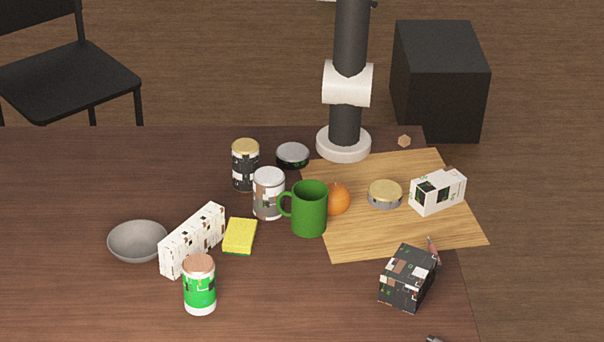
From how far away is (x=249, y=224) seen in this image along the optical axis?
2024 mm

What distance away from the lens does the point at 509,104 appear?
404.1cm

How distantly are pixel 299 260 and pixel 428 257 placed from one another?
289mm

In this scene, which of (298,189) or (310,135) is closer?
(298,189)

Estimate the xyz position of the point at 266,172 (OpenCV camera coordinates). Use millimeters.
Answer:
(-83, 4, 2043)

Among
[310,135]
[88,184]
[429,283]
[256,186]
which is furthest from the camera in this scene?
[310,135]

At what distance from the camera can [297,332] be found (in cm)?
180.1

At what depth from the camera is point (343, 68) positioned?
7.003 ft

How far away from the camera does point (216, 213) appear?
1958mm

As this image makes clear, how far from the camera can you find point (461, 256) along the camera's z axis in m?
3.21

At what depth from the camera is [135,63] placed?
423.7 centimetres

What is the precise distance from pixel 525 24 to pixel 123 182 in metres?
3.08

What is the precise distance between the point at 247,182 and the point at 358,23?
1.510 feet

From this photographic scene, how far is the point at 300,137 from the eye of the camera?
235.4 cm

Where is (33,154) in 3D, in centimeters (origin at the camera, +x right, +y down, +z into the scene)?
(-68.0, -4.1, 225.6)

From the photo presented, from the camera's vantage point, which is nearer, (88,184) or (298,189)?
(298,189)

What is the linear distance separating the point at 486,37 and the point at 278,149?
2588mm

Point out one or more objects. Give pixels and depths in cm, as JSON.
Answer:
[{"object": "bowl", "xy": [136, 241], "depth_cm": 200.0}, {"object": "marker", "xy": [434, 251], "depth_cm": 198.6}]
